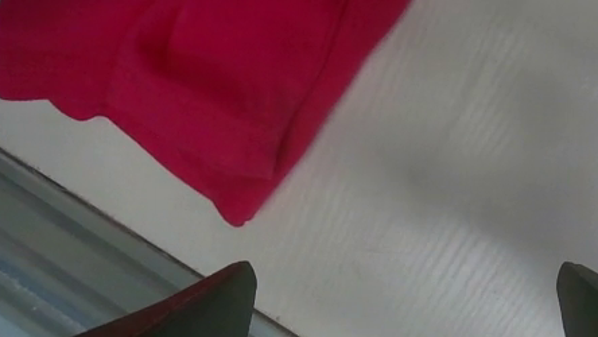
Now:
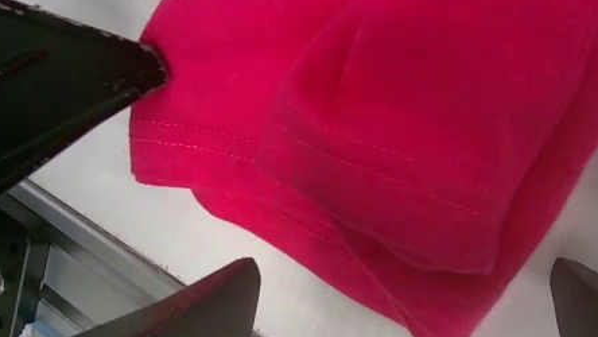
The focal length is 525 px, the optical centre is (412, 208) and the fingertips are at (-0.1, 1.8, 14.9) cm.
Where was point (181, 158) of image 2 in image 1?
[40, 79]
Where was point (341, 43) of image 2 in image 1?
[167, 14]
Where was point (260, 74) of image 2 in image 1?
[110, 23]
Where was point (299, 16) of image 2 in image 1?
out of view
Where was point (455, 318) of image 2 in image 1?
[246, 203]
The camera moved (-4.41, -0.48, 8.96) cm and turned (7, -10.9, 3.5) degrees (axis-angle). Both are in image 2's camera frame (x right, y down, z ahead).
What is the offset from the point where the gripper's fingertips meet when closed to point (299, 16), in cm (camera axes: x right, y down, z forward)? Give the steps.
In image 1: out of view, so can't triangulate
Depth ≈ 16.7 cm
Right of the camera = (x - centre x) × depth / focal length = (299 - 412) × 16.7 / 525 = -3.6 cm
Down from the camera = (y - centre y) × depth / focal length = (16 - 208) × 16.7 / 525 = -6.1 cm
Offset = (right, down, depth) - fingertips = (-3.6, -6.1, 16.7) - (-0.1, 1.8, 14.9) = (-3.5, -7.9, 1.8) cm
Would closing now pinch that exact spot? no
